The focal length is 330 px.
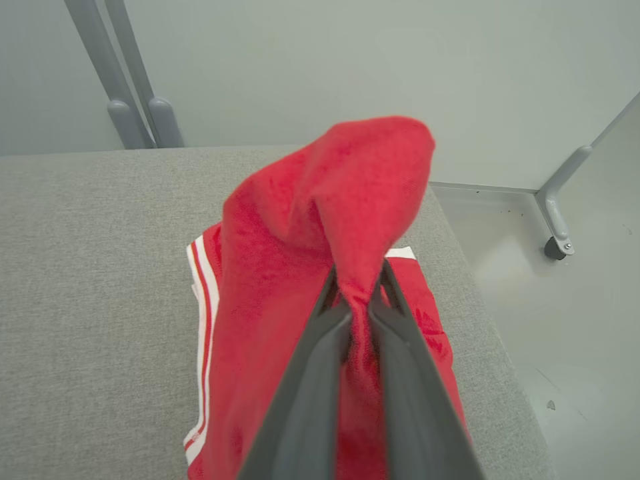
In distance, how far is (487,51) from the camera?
60.8cm

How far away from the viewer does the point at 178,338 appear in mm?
272

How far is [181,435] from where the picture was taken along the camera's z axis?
0.778 feet

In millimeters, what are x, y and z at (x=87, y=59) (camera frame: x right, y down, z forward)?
(-385, -300, 558)

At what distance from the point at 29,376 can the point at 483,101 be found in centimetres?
83.9

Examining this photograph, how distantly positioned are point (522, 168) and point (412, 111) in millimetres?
423

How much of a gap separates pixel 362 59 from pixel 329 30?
8.2 cm

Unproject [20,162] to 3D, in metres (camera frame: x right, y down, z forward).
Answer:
(-0.330, -0.086, 0.376)

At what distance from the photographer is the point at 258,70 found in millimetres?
612

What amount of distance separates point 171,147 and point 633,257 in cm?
113.8

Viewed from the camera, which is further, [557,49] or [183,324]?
[557,49]

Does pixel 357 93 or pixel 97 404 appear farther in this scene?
pixel 357 93

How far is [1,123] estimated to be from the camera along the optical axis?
2.020 feet

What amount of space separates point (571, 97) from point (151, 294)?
0.916 metres

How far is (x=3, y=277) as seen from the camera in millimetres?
286

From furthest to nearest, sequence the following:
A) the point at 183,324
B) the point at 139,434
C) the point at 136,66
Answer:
the point at 136,66 > the point at 183,324 > the point at 139,434

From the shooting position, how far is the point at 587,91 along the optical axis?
0.688 meters

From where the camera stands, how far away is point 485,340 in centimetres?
29.0

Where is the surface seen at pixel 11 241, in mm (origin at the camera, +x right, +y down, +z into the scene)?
(-276, 1, 307)

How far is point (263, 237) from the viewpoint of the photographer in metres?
0.139

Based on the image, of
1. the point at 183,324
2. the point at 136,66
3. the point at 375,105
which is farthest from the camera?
the point at 375,105

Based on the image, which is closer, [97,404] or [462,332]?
[97,404]

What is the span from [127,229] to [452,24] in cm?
61.6
